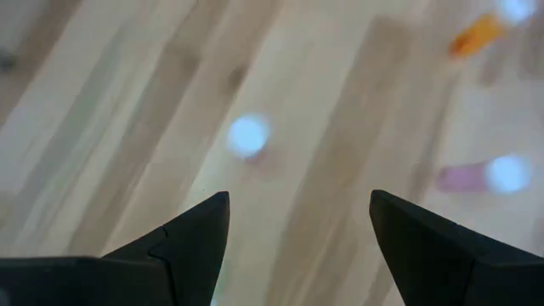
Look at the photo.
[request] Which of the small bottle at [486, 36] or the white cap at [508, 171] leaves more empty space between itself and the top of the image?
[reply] The white cap.
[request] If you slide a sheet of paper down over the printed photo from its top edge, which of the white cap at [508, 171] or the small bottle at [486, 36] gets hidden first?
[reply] The small bottle.
